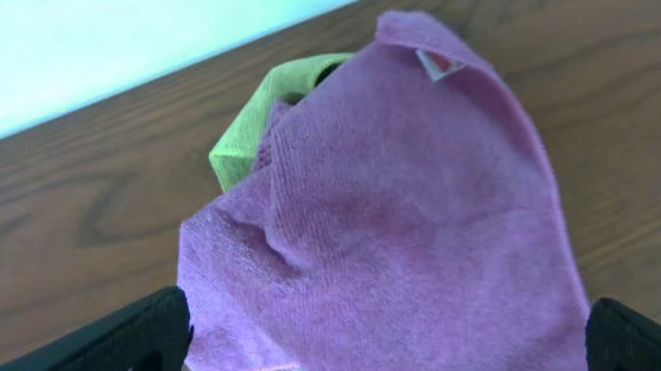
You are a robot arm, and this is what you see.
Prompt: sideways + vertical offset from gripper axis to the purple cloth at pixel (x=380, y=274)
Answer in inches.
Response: left 0.1 in, then down 2.0 in

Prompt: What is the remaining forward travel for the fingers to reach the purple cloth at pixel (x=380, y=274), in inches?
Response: roughly 3.3 in

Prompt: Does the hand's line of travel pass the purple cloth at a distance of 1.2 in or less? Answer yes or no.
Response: no

